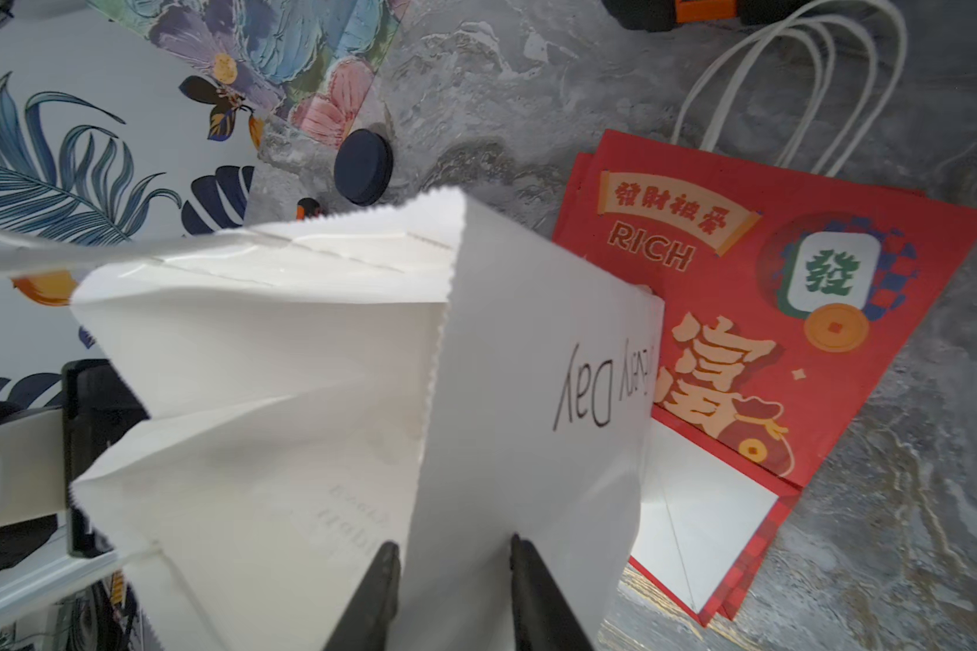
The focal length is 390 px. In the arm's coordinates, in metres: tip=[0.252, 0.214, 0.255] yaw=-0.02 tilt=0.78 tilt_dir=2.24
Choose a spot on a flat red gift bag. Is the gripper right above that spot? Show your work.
Flat red gift bag: at (765, 301)
Where the gripper would land: (631, 445)
Gap right in the picture ≈ 0.088 m
Gap up in the picture ≈ 0.094 m
Picture right, in the arm's axes = (cos(yaw), sin(yaw)) = (cos(-0.02), sin(-0.02)) = (1.000, -0.020)
Picture up, in the arm's axes = (-sin(yaw), cos(yaw)) = (0.020, 1.000)
Move = gap right × picture right + gap up × picture up = 0.088 × (1.000, -0.020) + 0.094 × (0.020, 1.000) = (0.090, 0.092) m
Goal = tip + move = (0.252, 0.214) + (0.090, 0.092) = (0.342, 0.306) m
Length of the move = √(0.090² + 0.092²) = 0.129 m
Lined up (within 0.02 m)? 0.129 ≥ 0.02, so no
